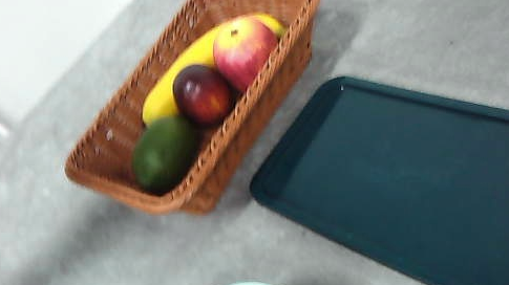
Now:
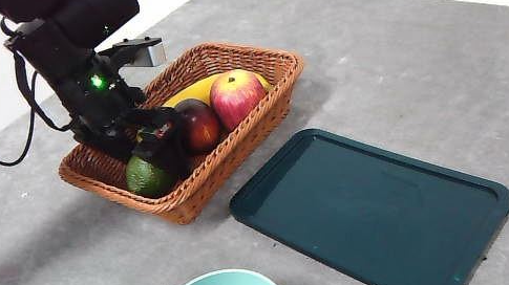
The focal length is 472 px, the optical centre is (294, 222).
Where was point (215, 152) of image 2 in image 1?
[222, 130]
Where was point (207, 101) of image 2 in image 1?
[211, 63]
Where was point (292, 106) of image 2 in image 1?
[314, 49]
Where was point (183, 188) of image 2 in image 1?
[188, 181]
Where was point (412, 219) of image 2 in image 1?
[471, 187]
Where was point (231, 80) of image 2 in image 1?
[233, 33]
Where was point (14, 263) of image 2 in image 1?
[41, 271]
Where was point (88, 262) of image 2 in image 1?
[110, 266]
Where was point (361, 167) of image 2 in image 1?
[402, 121]
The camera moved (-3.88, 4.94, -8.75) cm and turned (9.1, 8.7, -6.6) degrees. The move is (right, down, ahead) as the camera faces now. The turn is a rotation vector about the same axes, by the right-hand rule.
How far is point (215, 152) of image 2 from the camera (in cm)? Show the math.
Match in image 1: (222, 130)
Lens distortion: small
With the camera's turn undone = (222, 130) rotated by (-9.1, -8.7, 6.6) degrees = (156, 192)
Shift in x = 156 − 215 = -59 px
Pixels from centre = 156 − 294 = -138 px
Depth = (focal length × move right − pixels from centre × move ahead) ÷ shift = (472 × (-3.88) − (-138) × (-8.75)) ÷ (-59) = (-1831.36 − 1207.5) ÷ (-59) = -3038.86 ÷ (-59) = 51.5 cm
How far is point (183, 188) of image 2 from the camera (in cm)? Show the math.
Match in image 1: (188, 181)
Lens distortion: small
With the camera's turn undone = (188, 181) rotated by (-9.1, -8.7, 6.6) degrees = (111, 239)
Shift in x = 111 − 183 = -72 px
Pixels from centre = 111 − 294 = -183 px
Depth = (focal length × move right − pixels from centre × move ahead) ÷ shift = (472 × (-3.88) − (-183) × (-8.75)) ÷ (-72) = (-1831.36 − 1601.25) ÷ (-72) = -3432.61 ÷ (-72) = 47.7 cm
